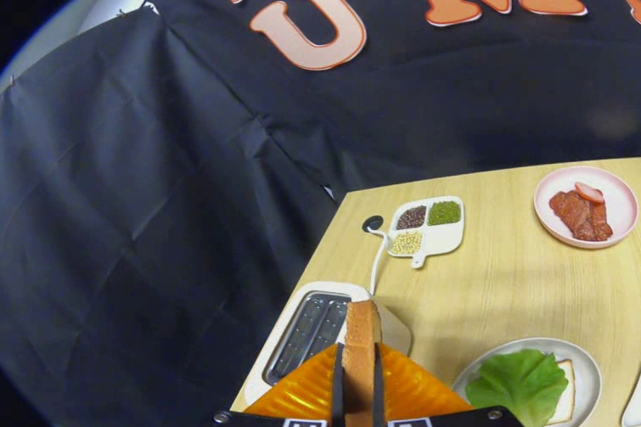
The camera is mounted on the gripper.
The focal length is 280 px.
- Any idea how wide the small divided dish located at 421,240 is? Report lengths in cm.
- The small divided dish located at 421,240: about 15.8 cm.
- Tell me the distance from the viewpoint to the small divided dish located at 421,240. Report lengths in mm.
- Around 539 mm.
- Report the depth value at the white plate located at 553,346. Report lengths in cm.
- About 26.2 cm.
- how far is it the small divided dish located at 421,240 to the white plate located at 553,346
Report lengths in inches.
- 13.3 in or so.
